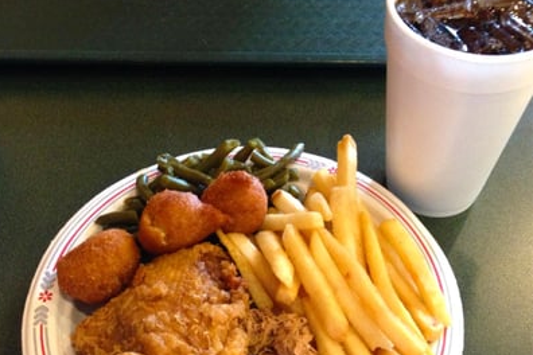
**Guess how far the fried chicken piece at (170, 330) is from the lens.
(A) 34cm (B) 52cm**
B

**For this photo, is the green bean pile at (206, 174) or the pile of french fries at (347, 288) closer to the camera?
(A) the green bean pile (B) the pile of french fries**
B

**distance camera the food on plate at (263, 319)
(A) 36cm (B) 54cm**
B

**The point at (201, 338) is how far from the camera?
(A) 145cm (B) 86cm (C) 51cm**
C

